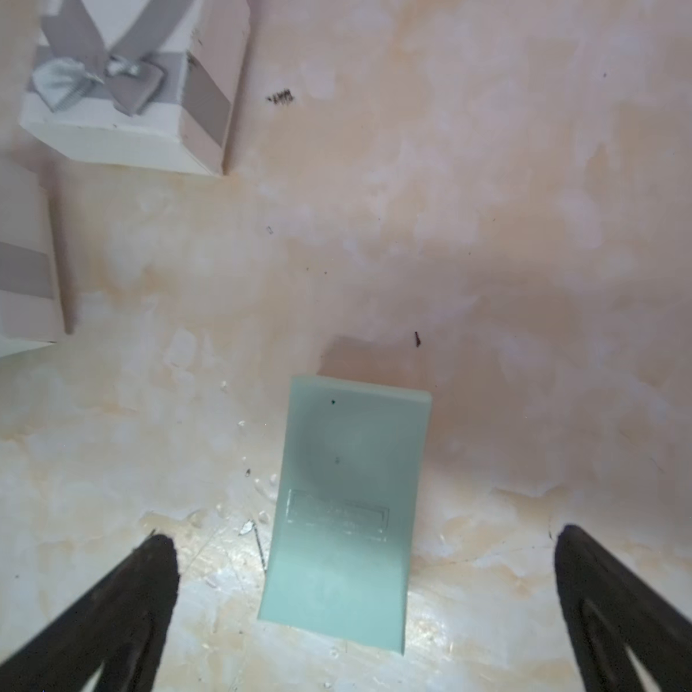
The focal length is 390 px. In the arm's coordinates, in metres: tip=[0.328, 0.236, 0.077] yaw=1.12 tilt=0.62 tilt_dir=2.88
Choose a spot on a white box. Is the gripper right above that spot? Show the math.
White box: pixel (174, 138)
Where the gripper would land: (379, 520)
Error right in the picture ≈ -0.077 m
Error up in the picture ≈ 0.124 m
Picture right, in the arm's axes = (cos(yaw), sin(yaw)) = (cos(1.12), sin(1.12)) = (0.436, 0.900)
Picture up, in the arm's axes = (-sin(yaw), cos(yaw)) = (-0.900, 0.436)
Move = error right × picture right + error up × picture up = -0.077 × (0.436, 0.900) + 0.124 × (-0.900, 0.436) = (-0.145, -0.015) m
New position = tip + move = (0.328, 0.236) + (-0.145, -0.015) = (0.183, 0.221) m
Length of the move = √((-0.145)² + (-0.015)²) = 0.146 m
Lined up (within 0.02 m)? 0.146 ≥ 0.02, so no
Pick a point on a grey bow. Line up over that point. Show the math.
Grey bow: pixel (82, 66)
Where the gripper would land: (379, 520)
Error right in the picture ≈ -0.116 m
Error up in the picture ≈ 0.154 m
Picture right, in the arm's axes = (cos(yaw), sin(yaw)) = (cos(1.12), sin(1.12)) = (0.436, 0.900)
Picture up, in the arm's axes = (-sin(yaw), cos(yaw)) = (-0.900, 0.436)
Move = error right × picture right + error up × picture up = -0.116 × (0.436, 0.900) + 0.154 × (-0.900, 0.436) = (-0.189, -0.037) m
New position = tip + move = (0.328, 0.236) + (-0.189, -0.037) = (0.139, 0.199) m
Length of the move = √((-0.189)² + (-0.037)²) = 0.193 m
Lined up to begin with (within 0.02 m)? 0.193 ≥ 0.02, so no
